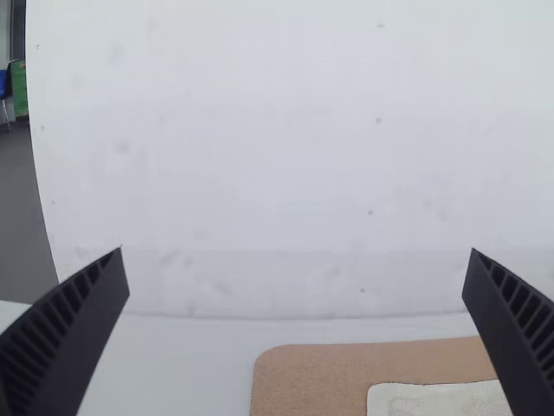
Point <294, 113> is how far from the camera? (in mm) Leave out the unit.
688
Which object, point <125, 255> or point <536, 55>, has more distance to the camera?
point <125, 255>
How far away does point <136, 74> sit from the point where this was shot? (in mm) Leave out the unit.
655
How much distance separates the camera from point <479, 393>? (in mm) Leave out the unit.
402
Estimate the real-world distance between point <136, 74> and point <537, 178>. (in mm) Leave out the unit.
681
